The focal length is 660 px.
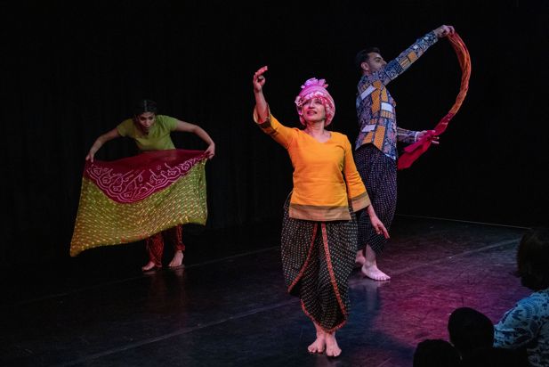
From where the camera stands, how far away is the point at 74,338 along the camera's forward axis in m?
3.71

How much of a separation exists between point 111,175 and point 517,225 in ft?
12.8

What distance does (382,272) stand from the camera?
15.8 ft

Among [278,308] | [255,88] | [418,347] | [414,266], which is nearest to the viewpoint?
[418,347]

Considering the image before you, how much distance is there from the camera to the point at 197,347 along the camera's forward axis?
3.47 meters

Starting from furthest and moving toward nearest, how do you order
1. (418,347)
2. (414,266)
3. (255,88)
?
(414,266) → (255,88) → (418,347)

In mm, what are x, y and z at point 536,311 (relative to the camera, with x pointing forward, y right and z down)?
(2186, 865, 421)

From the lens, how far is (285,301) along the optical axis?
4293mm

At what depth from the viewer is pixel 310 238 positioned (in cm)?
329

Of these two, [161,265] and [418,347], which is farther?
[161,265]

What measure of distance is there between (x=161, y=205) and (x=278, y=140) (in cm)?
210

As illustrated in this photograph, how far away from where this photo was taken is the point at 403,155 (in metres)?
4.91

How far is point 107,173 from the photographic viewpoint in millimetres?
5211

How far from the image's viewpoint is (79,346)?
3590 millimetres

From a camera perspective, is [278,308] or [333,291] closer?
[333,291]

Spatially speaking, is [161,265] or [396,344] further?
[161,265]

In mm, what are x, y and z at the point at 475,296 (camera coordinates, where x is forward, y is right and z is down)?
(4219, 1279, 716)

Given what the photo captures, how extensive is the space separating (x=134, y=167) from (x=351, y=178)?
94.0 inches

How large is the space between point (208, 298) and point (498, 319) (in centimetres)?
183

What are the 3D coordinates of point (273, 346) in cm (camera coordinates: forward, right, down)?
(346, 0, 85)

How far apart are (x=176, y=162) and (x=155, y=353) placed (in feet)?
7.04

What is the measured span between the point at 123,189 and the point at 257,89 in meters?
2.49

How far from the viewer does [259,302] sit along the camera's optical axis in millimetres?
4293
